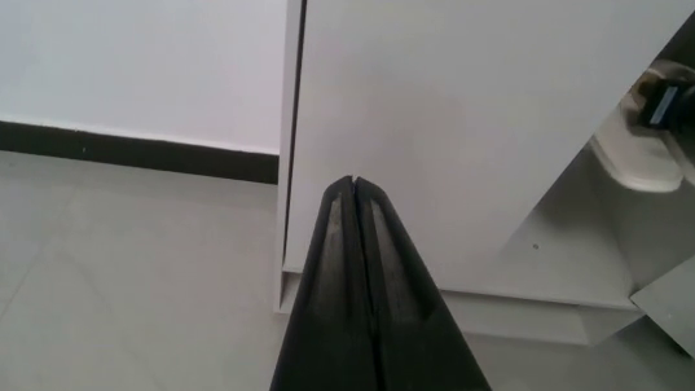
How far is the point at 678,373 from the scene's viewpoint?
0.571 metres

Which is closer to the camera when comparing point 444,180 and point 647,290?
point 444,180

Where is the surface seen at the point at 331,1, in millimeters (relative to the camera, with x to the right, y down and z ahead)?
(-9, -102, 225)

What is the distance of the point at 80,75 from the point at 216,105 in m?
0.170

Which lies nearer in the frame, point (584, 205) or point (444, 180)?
point (444, 180)

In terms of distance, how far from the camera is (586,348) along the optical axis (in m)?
0.570

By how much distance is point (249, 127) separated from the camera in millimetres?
564

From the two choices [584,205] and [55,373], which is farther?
[584,205]

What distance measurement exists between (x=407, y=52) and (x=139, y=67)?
391 mm

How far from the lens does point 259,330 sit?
502mm

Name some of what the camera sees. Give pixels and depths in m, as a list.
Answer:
- slipper heels [638,163]: 0.334 m

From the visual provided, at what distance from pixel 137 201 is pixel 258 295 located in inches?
8.74

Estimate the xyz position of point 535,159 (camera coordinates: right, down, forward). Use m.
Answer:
(0.133, -0.025, 0.313)

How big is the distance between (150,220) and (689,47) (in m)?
0.656

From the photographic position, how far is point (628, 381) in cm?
55.0

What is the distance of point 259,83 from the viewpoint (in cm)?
51.8

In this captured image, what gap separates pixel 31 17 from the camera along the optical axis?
1.510 feet

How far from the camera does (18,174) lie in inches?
22.44
